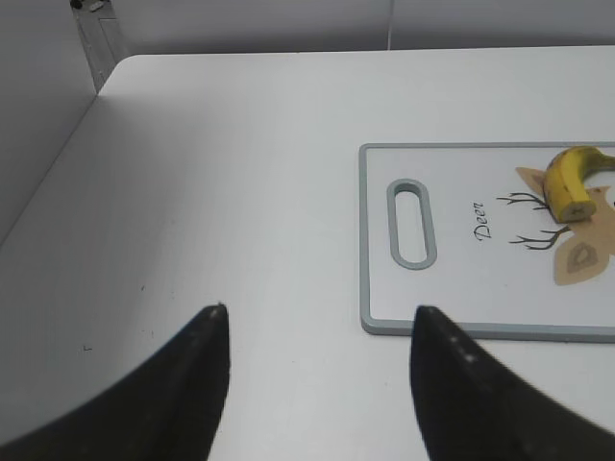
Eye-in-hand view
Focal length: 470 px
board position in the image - (364, 241)
